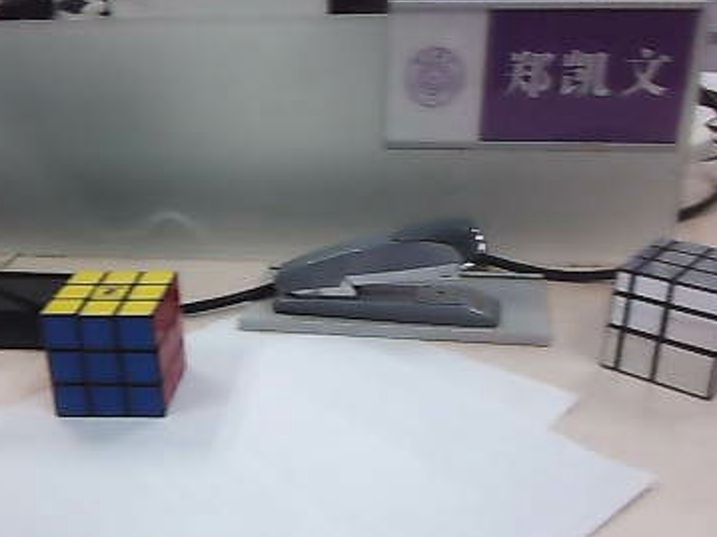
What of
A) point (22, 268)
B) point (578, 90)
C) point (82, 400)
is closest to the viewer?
point (82, 400)

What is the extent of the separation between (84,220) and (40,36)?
13.0 cm

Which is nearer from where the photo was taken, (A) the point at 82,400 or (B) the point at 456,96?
(A) the point at 82,400

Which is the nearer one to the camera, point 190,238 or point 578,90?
point 578,90

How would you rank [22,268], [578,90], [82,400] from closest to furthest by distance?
[82,400], [578,90], [22,268]

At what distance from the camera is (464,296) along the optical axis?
1.808 ft

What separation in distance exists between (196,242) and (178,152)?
67 millimetres

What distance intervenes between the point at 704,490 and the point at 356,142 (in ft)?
1.03

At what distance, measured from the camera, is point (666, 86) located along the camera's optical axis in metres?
0.58

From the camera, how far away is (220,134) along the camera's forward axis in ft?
2.04

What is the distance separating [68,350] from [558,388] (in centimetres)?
24.9

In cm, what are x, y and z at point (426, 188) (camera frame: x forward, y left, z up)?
(61.7, -4.5, 5.3)

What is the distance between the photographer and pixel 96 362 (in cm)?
43.5

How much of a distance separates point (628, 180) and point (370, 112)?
169mm

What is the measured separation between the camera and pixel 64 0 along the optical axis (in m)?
0.74

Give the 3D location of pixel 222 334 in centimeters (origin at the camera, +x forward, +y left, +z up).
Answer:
(53.4, 8.1, -3.9)

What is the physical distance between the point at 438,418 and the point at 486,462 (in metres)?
0.04

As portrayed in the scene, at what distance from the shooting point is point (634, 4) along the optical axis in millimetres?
557

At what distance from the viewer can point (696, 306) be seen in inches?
18.08

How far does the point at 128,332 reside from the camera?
0.43 m

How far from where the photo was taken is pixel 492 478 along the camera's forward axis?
40.2cm

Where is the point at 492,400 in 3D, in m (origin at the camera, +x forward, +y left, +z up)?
(0.465, -0.068, -0.067)

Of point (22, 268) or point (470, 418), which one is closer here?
point (470, 418)
